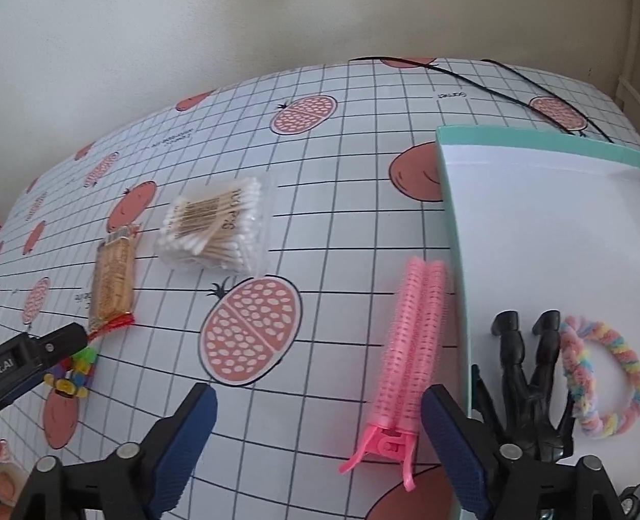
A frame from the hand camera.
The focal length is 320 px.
What's the depth of the spot at (x=329, y=291) in this frame in cm? Number only. 17.9
What's farther from the viewpoint: the spot at (x=144, y=335) or the spot at (x=547, y=211)? spot at (x=144, y=335)
I'm trying to tell which is farther from the camera, the spot at (x=480, y=397) or the spot at (x=285, y=462). spot at (x=285, y=462)
Length of the straight line joining the spot at (x=392, y=269) and the spot at (x=547, y=211) in cm? Number only. 11.4
If I'm looking through this camera, how far away is the spot at (x=131, y=473) in cm? Number only. 5.3
How much distance separates the camera from the spot at (x=392, y=269) in cm? Number only. 17.7
What is the true 3D distance from the spot at (x=285, y=462) to the spot at (x=144, y=335) in cm? Number only. 13.5
